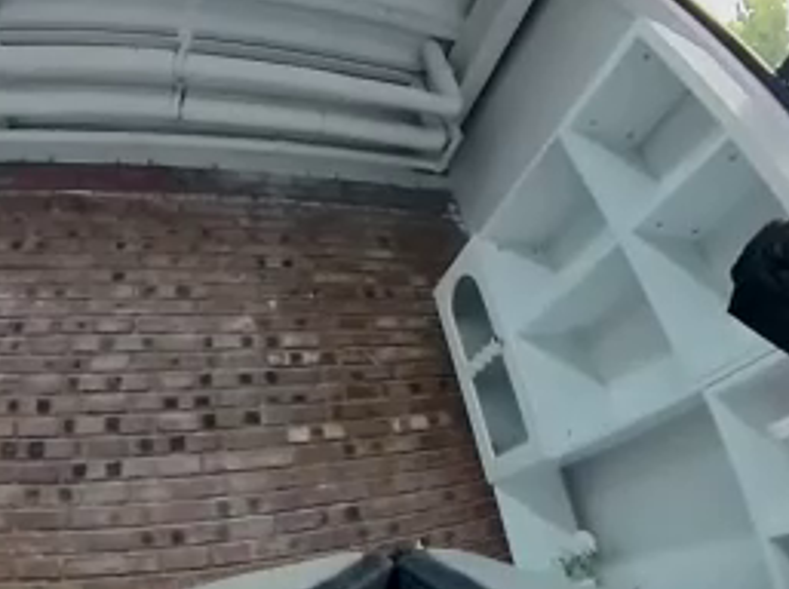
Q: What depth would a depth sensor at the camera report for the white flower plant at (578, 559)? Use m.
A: About 0.999 metres
